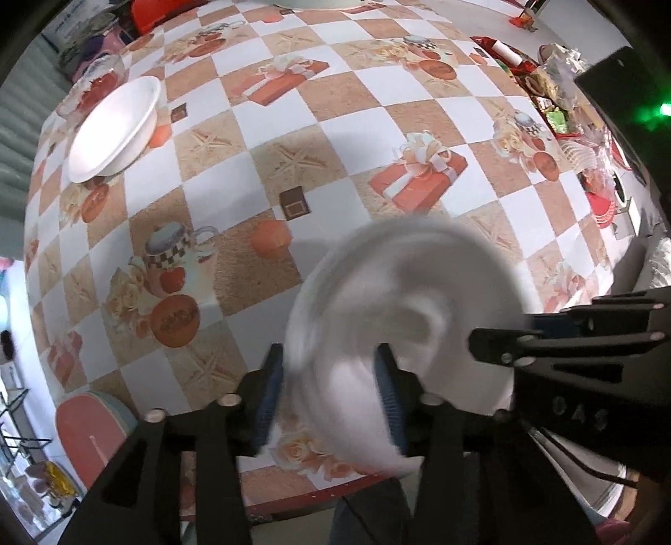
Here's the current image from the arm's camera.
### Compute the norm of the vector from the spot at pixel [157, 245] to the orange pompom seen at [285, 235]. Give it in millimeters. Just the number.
Not visible

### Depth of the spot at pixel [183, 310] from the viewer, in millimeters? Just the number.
183

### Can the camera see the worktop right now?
Yes

